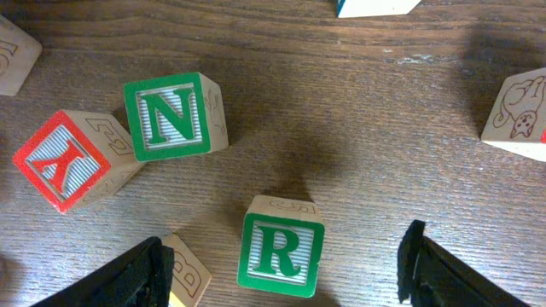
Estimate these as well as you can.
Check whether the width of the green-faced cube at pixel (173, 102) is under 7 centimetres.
yes

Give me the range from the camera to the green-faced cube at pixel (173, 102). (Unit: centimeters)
10.2 centimetres

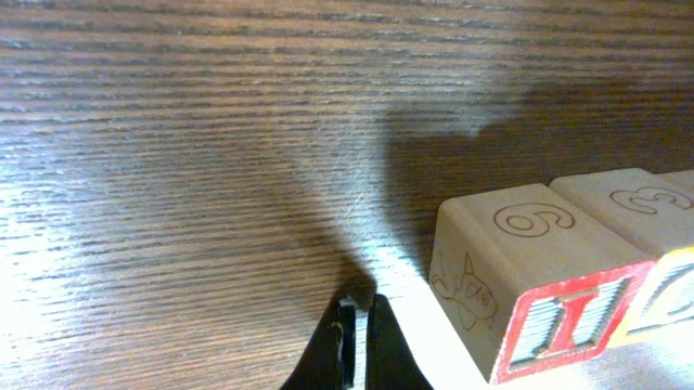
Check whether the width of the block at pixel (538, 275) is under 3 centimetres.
no

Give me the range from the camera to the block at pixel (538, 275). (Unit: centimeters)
6.3 centimetres

